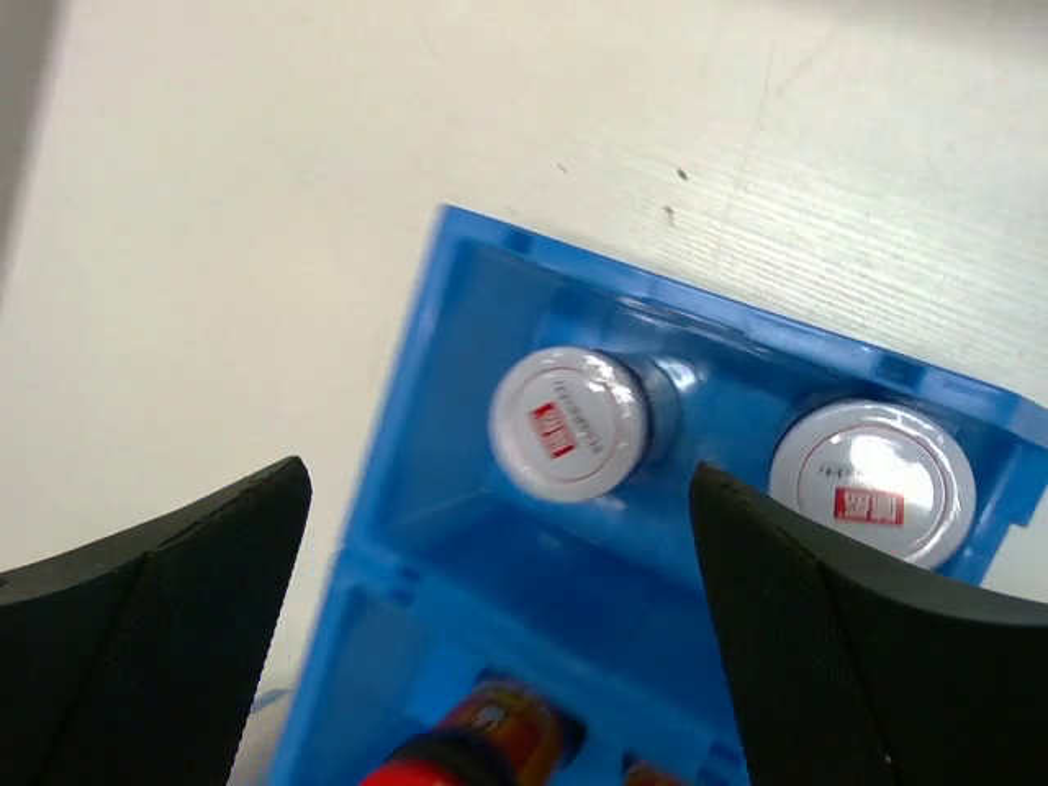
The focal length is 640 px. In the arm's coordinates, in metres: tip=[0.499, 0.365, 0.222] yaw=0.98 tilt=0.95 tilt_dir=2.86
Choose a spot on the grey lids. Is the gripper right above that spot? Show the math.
Grey lids: pixel (570, 421)
Where the gripper would land: (612, 448)
Gap right in the picture ≈ -0.017 m
Gap up in the picture ≈ 0.010 m
Picture right, in the arm's axes = (cos(yaw), sin(yaw)) = (cos(0.98), sin(0.98)) = (0.557, 0.830)
Picture up, in the arm's axes = (-sin(yaw), cos(yaw)) = (-0.830, 0.557)
Move = gap right · picture right + gap up · picture up = -0.017 · (0.557, 0.830) + 0.010 · (-0.830, 0.557) = (-0.018, -0.009) m
Goal = tip + move = (0.499, 0.365) + (-0.018, -0.009) = (0.481, 0.356) m
Length of the move = √((-0.018)² + (-0.009)²) = 0.02012 m
Lined up (within 0.02 m)? 0.02012 ≥ 0.02, so no
